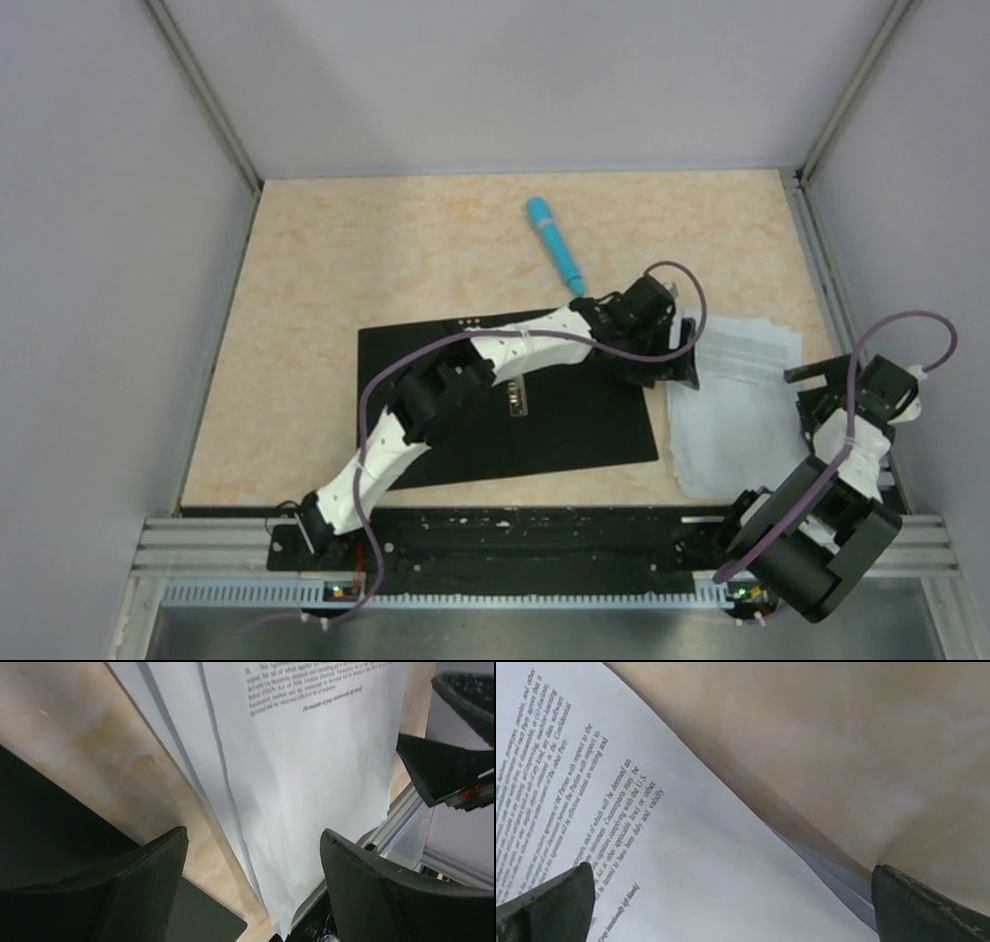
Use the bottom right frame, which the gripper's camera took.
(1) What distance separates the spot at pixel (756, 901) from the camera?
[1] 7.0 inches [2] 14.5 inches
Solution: [1] 7.0 inches
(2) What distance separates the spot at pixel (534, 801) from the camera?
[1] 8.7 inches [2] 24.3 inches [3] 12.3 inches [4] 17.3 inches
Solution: [1] 8.7 inches
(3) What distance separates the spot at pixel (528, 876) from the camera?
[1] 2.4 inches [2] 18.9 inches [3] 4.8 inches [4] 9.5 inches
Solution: [4] 9.5 inches
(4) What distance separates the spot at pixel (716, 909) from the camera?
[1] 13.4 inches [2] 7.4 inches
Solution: [2] 7.4 inches
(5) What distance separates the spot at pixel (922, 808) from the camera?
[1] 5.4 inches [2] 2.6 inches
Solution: [1] 5.4 inches
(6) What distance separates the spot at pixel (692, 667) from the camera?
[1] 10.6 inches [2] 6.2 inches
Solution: [2] 6.2 inches
